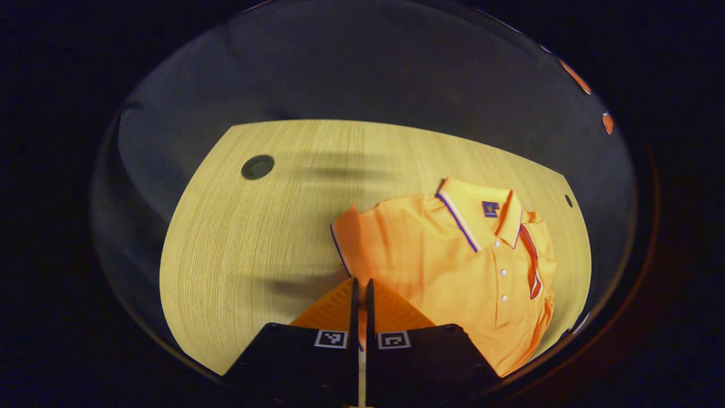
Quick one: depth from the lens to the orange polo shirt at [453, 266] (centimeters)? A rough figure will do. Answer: approx. 18 centimeters
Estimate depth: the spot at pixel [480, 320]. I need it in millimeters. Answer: approx. 144 millimeters
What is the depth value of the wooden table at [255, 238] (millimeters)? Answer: approx. 186 millimeters
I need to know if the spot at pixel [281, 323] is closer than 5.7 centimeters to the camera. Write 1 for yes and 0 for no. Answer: 0
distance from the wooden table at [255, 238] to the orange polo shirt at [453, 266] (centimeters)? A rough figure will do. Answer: approx. 23 centimeters
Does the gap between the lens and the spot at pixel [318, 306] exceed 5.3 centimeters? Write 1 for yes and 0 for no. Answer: 1
